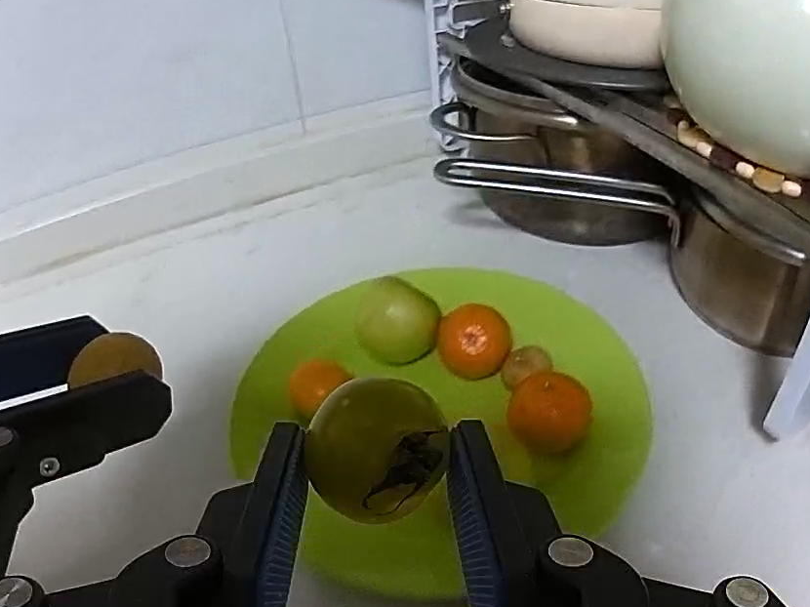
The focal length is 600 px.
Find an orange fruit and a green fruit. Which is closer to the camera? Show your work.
Orange fruit: at (473, 334), depth ~ 32.0 cm
Green fruit: at (376, 452), depth ~ 10.7 cm
Compare the depths: 10.7 < 32.0
Closer to the camera: green fruit
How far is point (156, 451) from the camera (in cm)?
32.1
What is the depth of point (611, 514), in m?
0.239
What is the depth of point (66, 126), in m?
0.451
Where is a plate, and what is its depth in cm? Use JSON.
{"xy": [408, 558], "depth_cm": 24.2}
